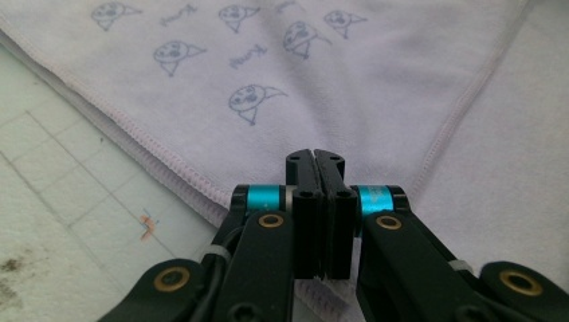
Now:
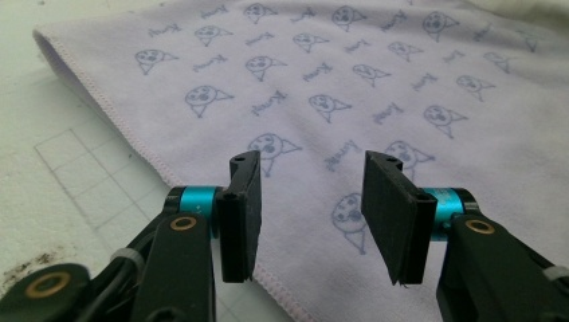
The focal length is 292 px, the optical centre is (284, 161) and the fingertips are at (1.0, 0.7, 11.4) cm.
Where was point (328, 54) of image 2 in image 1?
out of view
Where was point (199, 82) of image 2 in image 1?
[168, 37]
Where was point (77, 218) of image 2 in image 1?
[45, 215]
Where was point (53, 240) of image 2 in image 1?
[19, 243]
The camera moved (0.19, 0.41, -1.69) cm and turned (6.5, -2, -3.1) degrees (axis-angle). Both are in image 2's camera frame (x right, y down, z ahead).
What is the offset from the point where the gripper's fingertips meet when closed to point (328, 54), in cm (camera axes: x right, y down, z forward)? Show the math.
Same point in image 1: out of view, so can't triangulate
Depth by eye ≈ 23.6 cm
Right of the camera = (x - centre x) * depth / focal length = (328 - 284) * 23.6 / 292 = 3.6 cm
Down from the camera = (y - centre y) * depth / focal length = (54 - 161) * 23.6 / 292 = -8.6 cm
From the fingertips = (right, down, depth) - fingertips = (3.6, -8.6, 23.6) - (1.0, 0.7, 11.4) = (2.6, -9.3, 12.2) cm
Is that point where the fingertips would close? no
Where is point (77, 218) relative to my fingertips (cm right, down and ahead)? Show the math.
Same point in image 1: (45, 215)
Lens distortion: small
Corrected for the turn = (45, 215) rotated by (-6.5, 2, 3.1) degrees = (52, 235)
Disparity in x = 52 - 77 = -25 px
Pixels from centre = 52 - 284 = -232 px
Depth = (focal length * move right - pixels from centre * move ahead) / disparity = (292 * 0.19 - (-232) * (-1.69)) / (-25) = (55.48 - 392.08) / (-25) = -336.6 / (-25) = 13.5 cm
Right of the camera = (x - centre x) * depth / focal length = (77 - 284) * 13.5 / 292 = -9.6 cm
Down from the camera = (y - centre y) * depth / focal length = (218 - 161) * 13.5 / 292 = 2.6 cm
From the fingertips = (right, down, depth) - fingertips = (-9.6, 2.6, 13.5) - (1.0, 0.7, 11.4) = (-10.6, 1.9, 2.1) cm
Is that point where the fingertips would close? no
